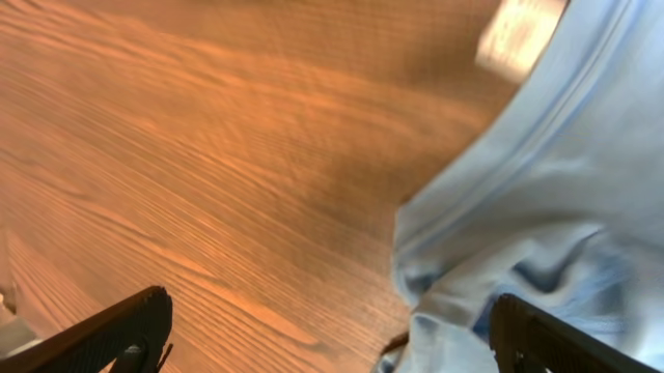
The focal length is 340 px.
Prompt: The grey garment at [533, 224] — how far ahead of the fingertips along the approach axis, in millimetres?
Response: 51 millimetres

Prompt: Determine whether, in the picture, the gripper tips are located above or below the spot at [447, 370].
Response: above

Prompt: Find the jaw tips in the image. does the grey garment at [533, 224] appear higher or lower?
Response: higher

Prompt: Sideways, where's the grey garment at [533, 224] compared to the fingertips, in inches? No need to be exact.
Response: 3 inches to the right

